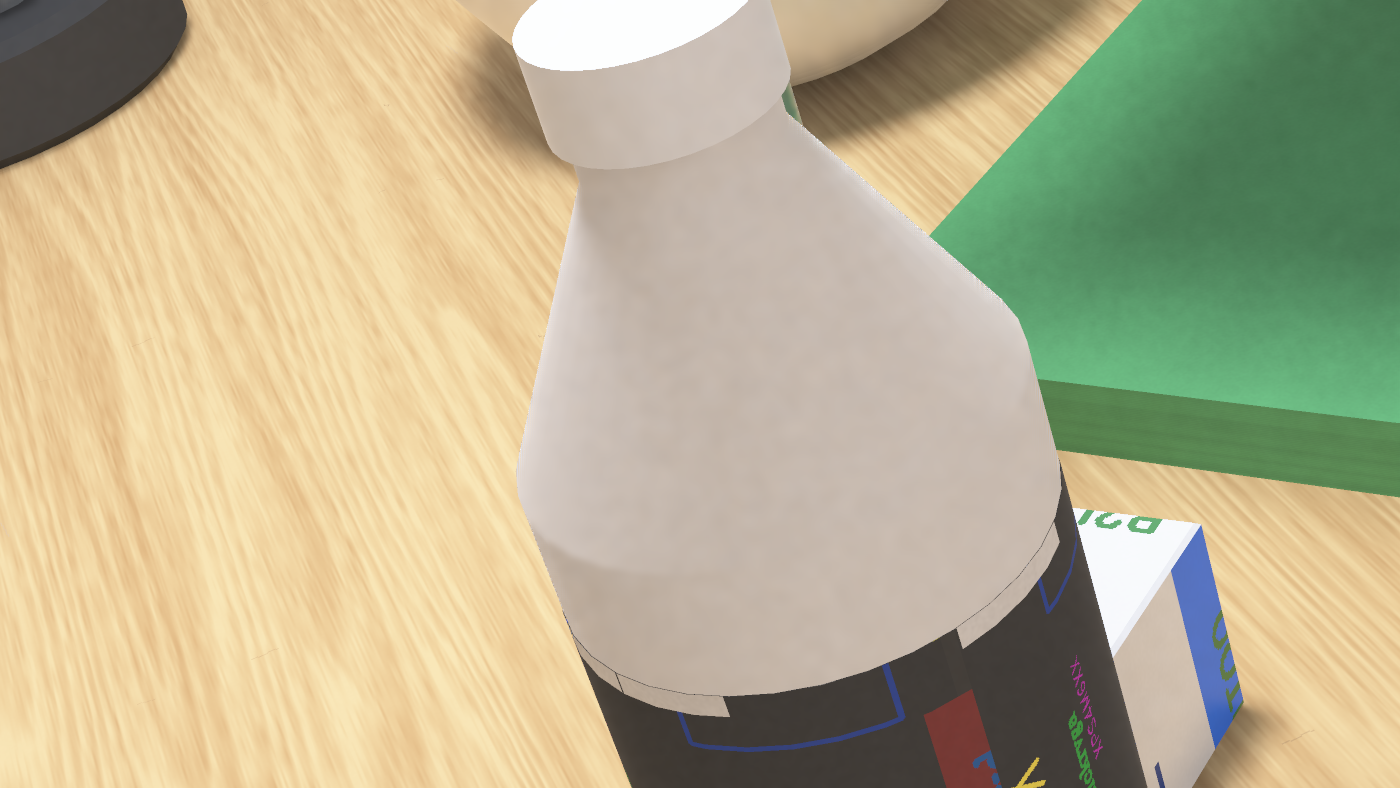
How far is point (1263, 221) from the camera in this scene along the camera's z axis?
590mm

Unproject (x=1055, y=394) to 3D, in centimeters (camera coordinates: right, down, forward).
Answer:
(6.9, 0.0, 56.6)

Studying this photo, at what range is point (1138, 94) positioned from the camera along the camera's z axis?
64.8 centimetres

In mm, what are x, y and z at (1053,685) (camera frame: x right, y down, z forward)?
(44, 36, 365)

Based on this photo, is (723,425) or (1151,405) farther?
(1151,405)

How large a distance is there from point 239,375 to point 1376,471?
0.935 feet

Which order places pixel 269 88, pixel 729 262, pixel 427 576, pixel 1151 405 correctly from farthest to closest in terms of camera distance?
pixel 269 88 → pixel 427 576 → pixel 1151 405 → pixel 729 262

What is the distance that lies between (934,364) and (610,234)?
4.1 centimetres

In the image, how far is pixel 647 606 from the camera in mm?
349

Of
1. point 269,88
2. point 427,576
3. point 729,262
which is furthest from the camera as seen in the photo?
point 269,88

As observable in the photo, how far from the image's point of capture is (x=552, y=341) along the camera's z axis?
356 millimetres

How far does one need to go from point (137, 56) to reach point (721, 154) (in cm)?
54.4

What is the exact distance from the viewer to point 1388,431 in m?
0.52

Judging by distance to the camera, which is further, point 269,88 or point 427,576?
point 269,88

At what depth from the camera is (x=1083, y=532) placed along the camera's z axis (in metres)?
0.48

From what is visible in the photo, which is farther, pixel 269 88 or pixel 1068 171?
pixel 269 88

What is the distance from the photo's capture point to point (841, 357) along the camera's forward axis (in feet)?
1.11

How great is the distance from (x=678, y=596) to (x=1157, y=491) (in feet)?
0.75

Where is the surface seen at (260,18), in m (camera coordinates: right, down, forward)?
(-0.132, -0.112, 0.876)

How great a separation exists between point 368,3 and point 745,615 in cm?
54.7

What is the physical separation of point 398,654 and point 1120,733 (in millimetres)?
227

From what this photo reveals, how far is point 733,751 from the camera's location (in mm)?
358

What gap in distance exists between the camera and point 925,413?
34.3cm
